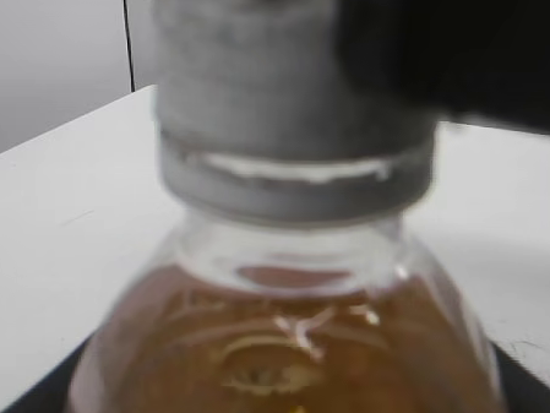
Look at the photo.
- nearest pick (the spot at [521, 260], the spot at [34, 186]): The spot at [521, 260]
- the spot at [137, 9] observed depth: 712 mm
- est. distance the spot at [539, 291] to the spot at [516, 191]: 137 mm
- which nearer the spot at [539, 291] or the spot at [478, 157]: The spot at [539, 291]
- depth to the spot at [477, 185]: 498 mm
